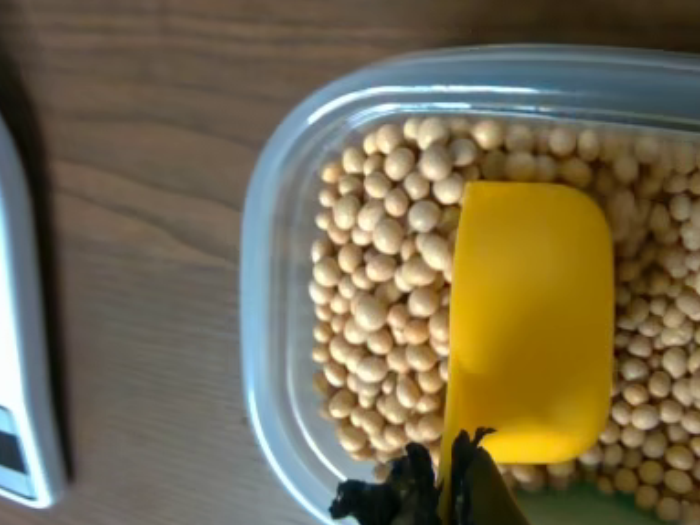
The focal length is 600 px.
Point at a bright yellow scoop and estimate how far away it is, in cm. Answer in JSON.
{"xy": [529, 390], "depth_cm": 10.9}
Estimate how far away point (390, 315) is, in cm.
14.8
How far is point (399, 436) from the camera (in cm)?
15.5
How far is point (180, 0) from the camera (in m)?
0.206
